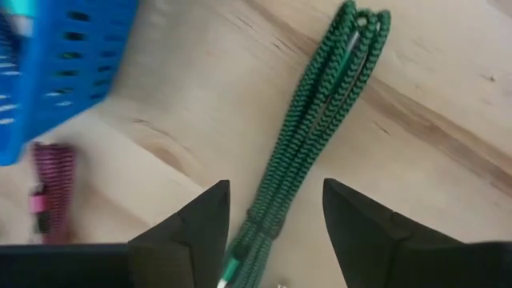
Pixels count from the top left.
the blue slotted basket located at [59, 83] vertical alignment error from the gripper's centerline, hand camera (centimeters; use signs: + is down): -4
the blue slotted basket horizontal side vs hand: left
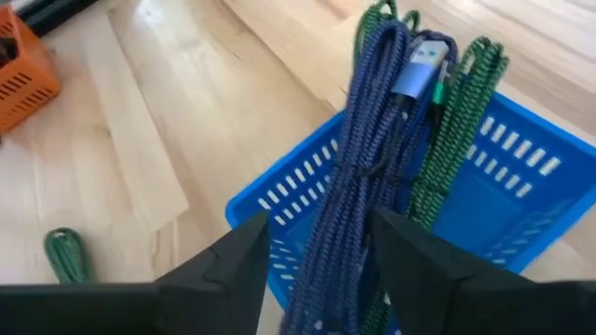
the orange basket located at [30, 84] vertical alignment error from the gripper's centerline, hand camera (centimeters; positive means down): -3
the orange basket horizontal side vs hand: left
